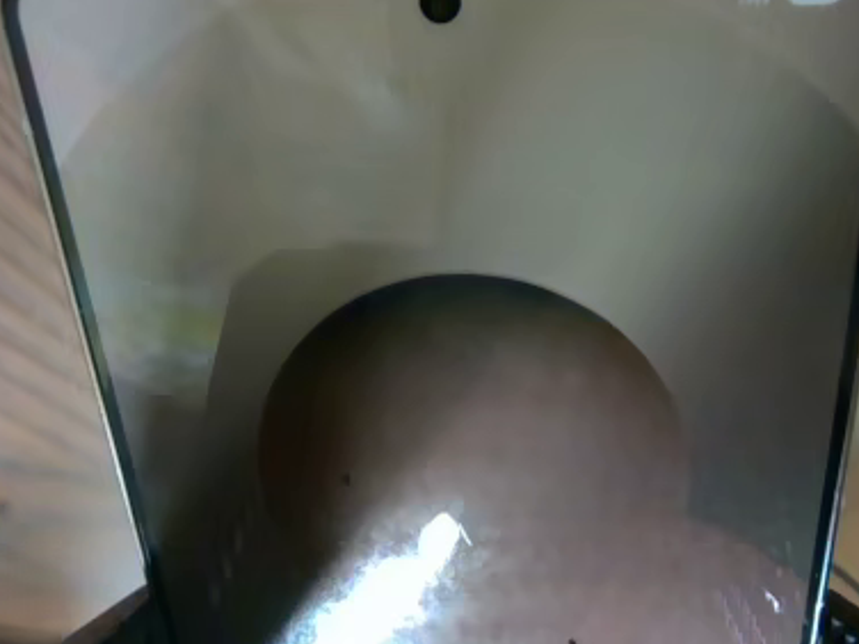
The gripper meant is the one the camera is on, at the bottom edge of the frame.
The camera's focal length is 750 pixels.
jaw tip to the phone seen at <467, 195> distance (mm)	57
